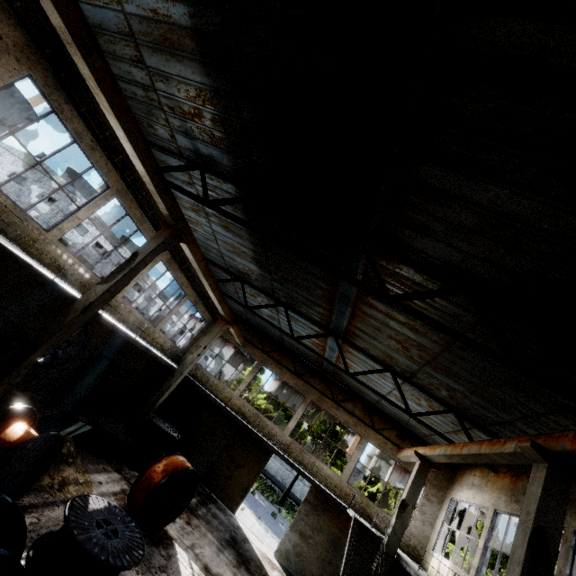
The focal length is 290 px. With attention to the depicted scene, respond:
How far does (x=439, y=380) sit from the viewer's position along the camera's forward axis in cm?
1083

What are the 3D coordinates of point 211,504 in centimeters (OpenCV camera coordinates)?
(-402, 1146, 1524)

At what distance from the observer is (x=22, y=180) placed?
40.6m

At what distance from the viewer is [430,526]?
1531cm

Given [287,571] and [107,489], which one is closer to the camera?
[107,489]

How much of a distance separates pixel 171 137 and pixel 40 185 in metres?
33.7

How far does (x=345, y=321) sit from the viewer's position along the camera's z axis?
12203 millimetres

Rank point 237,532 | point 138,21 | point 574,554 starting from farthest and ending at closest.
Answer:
point 237,532 → point 574,554 → point 138,21

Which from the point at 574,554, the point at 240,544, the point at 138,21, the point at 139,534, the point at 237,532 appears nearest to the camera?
the point at 138,21

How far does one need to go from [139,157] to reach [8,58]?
3.62 metres

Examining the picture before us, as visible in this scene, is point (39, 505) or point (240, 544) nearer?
point (39, 505)

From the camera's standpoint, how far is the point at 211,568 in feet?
32.7

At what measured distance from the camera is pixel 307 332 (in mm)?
16016

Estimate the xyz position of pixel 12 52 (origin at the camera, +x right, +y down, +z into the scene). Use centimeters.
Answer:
(-683, -583, 713)

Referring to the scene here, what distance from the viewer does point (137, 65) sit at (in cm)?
779

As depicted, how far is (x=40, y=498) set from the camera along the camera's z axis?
23.8ft

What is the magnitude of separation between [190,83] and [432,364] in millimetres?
11389

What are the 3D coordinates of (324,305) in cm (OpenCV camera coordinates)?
(155, 74, 1221)

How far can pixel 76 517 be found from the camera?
6102 millimetres

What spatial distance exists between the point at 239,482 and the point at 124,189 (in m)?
16.8

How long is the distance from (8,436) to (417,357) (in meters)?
11.2

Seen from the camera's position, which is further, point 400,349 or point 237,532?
point 237,532

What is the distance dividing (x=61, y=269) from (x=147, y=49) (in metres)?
7.99
